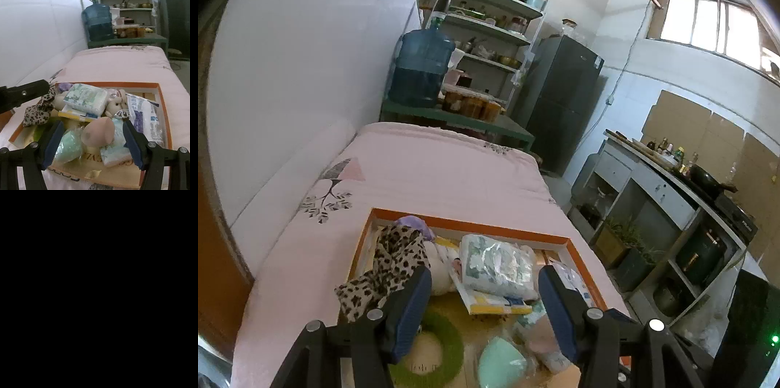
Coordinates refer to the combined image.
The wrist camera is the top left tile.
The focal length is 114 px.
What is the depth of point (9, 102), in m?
0.073
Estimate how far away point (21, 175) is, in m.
0.138
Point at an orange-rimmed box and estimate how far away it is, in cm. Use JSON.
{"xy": [107, 83], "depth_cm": 29.0}
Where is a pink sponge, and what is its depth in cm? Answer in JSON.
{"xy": [99, 132], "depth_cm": 13.7}
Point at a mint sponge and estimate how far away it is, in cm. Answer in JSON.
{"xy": [68, 145], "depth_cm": 15.4}
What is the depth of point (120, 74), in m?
0.385
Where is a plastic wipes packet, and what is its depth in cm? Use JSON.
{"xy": [145, 119], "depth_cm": 16.6}
